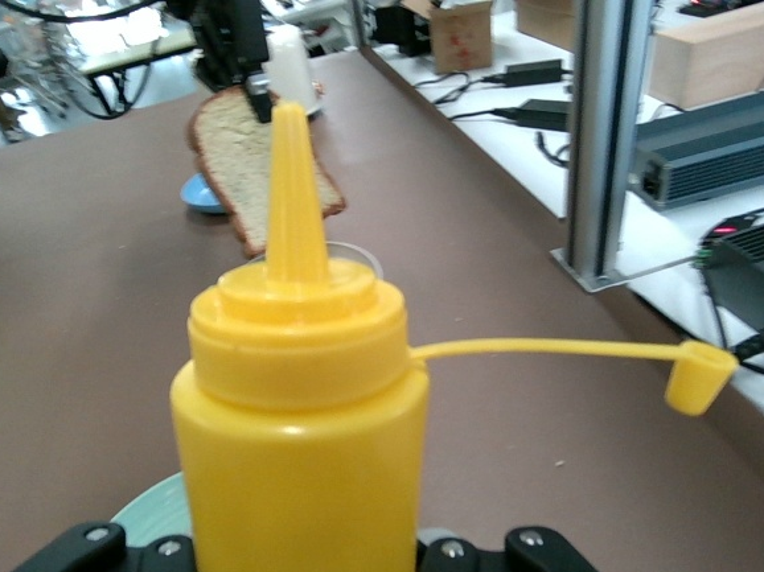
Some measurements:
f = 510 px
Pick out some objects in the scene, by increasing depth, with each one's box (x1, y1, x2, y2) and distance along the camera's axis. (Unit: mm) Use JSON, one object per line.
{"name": "light green plate", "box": [112, 473, 192, 547], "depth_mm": 382}
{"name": "black power adapter", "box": [449, 99, 570, 132], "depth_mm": 800}
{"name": "blue bowl", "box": [181, 173, 225, 214], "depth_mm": 816}
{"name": "black power adapter", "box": [481, 59, 568, 87], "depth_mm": 946}
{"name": "white bottle", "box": [263, 24, 320, 116], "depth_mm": 978}
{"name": "cardboard box", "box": [403, 0, 493, 74], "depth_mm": 1075}
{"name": "black electronic device", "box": [373, 5, 431, 57], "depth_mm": 1249}

